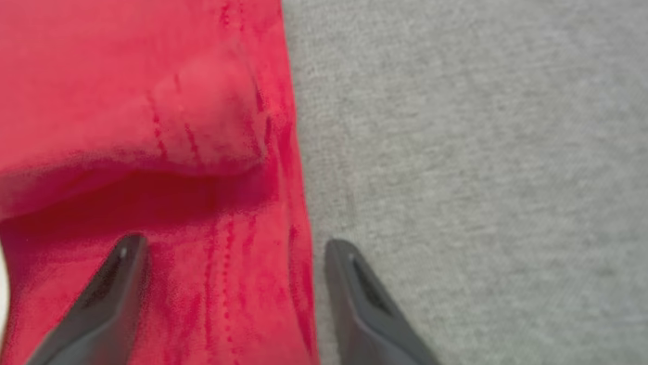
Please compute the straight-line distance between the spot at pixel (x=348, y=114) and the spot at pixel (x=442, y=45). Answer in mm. About 35 mm, straight-line.
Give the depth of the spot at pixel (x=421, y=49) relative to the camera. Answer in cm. Around 13.5 cm.
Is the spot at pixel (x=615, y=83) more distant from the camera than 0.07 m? Yes.
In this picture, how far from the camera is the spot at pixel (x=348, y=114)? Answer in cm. 12.2 cm from the camera.
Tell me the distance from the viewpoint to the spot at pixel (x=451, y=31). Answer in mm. Roughly 139 mm from the viewpoint.
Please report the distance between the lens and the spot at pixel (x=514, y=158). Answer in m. About 0.111 m.
